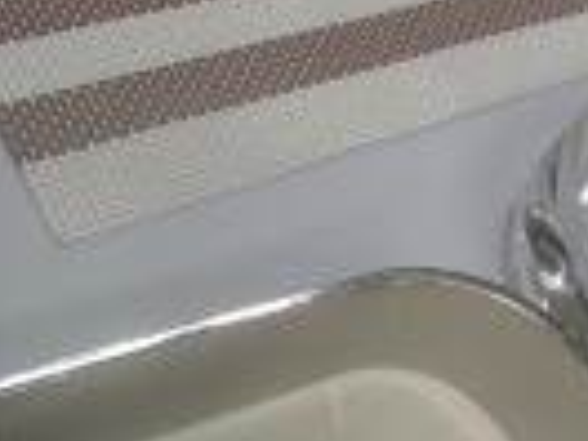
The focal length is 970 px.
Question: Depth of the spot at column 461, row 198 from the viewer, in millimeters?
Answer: around 181 mm

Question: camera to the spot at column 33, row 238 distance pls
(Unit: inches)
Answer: around 5.7 in

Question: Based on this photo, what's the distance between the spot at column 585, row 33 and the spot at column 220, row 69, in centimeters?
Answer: around 8.9 cm

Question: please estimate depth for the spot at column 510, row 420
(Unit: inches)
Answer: around 5.8 in

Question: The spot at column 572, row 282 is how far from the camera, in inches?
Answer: around 7.0 in

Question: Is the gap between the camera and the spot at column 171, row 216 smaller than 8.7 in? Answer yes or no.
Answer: yes

